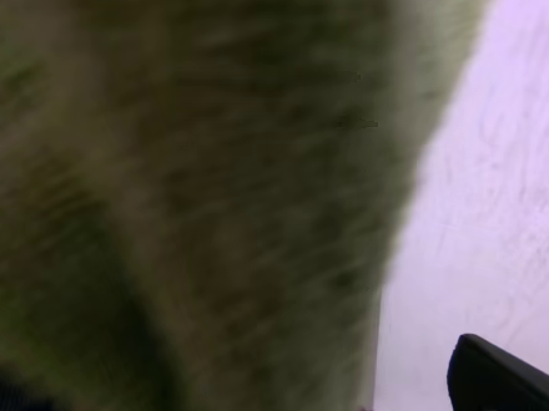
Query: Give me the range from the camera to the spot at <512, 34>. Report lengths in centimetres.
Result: 25.3cm
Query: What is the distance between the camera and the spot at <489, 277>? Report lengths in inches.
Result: 16.1in
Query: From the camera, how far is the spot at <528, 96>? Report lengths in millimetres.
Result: 274mm
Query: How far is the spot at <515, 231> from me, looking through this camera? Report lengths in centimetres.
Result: 35.4cm
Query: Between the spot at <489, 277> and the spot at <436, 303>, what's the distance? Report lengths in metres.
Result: 0.085m
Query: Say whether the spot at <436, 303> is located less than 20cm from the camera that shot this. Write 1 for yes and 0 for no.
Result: 0
